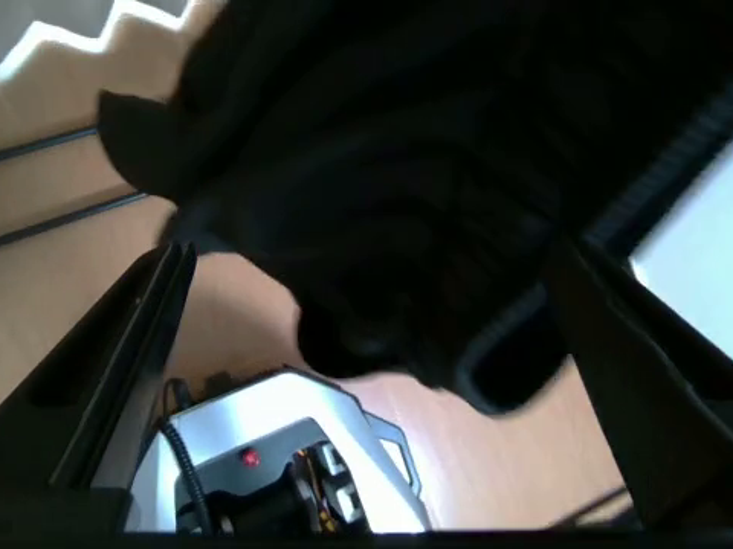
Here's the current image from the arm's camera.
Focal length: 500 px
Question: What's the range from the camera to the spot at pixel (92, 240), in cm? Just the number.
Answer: 102.1

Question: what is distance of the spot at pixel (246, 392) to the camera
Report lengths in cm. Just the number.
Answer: 87.1

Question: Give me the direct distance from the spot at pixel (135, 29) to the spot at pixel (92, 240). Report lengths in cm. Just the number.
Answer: 49.4

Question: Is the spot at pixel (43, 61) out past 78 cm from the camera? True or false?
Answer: True.

